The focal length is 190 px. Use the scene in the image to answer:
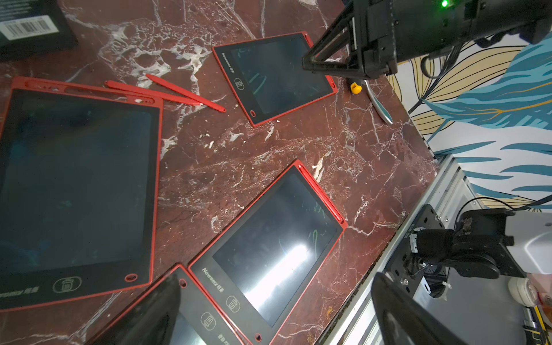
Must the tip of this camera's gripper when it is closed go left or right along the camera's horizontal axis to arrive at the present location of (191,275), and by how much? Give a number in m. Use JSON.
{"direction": "left", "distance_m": 0.102}

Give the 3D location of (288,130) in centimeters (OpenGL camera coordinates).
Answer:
(2.4, 6.9, -34.8)

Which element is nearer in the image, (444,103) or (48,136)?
(48,136)

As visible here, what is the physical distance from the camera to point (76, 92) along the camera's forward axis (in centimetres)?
23.5

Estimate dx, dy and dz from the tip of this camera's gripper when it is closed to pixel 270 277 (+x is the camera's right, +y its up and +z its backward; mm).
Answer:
(-6, -89, -177)

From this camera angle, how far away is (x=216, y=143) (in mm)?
289

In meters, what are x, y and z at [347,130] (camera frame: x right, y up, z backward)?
(0.152, 0.082, -0.409)

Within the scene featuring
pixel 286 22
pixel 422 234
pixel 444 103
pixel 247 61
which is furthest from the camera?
pixel 444 103

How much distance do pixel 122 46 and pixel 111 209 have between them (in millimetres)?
211

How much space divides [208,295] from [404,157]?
0.486 metres

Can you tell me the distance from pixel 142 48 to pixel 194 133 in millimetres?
137

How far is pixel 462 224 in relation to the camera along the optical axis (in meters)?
0.324

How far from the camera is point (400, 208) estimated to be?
16.50 inches

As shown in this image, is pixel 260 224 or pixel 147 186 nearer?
pixel 147 186

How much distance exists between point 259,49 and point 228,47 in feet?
0.195

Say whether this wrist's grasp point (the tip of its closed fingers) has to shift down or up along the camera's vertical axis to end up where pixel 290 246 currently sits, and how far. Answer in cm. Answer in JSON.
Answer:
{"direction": "down", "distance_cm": 5.6}

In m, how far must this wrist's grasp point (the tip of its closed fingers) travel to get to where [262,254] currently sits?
0.190

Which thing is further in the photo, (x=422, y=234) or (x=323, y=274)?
(x=422, y=234)

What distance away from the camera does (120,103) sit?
24.8 cm

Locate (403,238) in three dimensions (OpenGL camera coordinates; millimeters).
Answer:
(263, -128, -397)

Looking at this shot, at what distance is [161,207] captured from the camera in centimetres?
24.3

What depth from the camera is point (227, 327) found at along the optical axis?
0.778 feet

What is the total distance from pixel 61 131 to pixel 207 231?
19.5 centimetres

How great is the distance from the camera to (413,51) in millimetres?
189

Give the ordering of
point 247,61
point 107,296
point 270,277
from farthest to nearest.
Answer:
point 247,61 → point 270,277 → point 107,296

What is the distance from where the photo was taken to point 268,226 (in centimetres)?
28.8

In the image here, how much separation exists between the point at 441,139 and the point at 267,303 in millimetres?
628
